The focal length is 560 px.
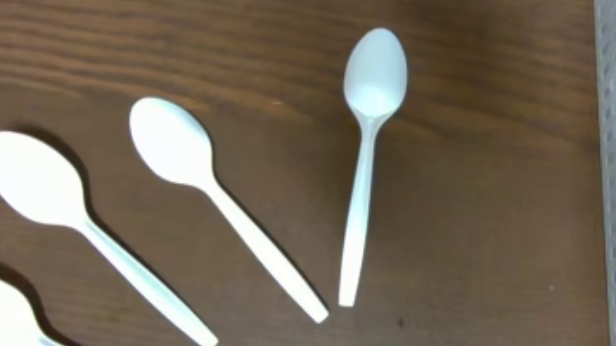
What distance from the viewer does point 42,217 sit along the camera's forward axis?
33.9 cm

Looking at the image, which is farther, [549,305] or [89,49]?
[89,49]

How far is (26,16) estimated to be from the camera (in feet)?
1.234

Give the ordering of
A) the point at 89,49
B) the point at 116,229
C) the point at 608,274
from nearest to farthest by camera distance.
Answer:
1. the point at 608,274
2. the point at 116,229
3. the point at 89,49

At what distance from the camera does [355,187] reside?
32.6cm

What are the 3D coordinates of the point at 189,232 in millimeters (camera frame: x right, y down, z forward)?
(-65, 34, 332)

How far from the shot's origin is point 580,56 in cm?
33.1

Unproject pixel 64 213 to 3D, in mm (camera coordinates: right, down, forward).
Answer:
(-133, 24, 338)

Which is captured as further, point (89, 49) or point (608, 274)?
point (89, 49)

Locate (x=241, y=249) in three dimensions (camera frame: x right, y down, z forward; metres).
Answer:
(-0.036, 0.044, 0.326)

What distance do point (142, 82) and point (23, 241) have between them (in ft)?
0.368

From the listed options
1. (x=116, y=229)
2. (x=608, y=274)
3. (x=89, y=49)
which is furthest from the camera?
(x=89, y=49)

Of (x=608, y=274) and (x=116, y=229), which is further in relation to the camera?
(x=116, y=229)

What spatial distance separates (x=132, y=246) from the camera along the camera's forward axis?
334mm

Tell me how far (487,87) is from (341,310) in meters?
0.159

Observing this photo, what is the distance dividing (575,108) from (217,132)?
0.216 metres

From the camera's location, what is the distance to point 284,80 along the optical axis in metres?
0.348

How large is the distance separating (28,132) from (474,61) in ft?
0.876

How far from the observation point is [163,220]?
33.5 cm

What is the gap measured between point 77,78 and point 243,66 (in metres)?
0.098

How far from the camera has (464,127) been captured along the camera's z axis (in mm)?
329

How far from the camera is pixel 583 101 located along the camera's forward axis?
0.325 m

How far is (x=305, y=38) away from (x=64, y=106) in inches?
5.78
